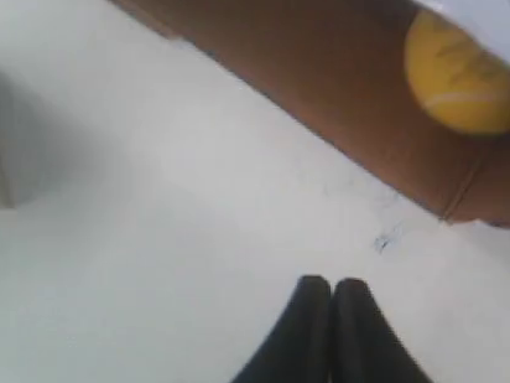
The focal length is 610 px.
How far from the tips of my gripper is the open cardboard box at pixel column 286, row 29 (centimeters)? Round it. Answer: 14 cm
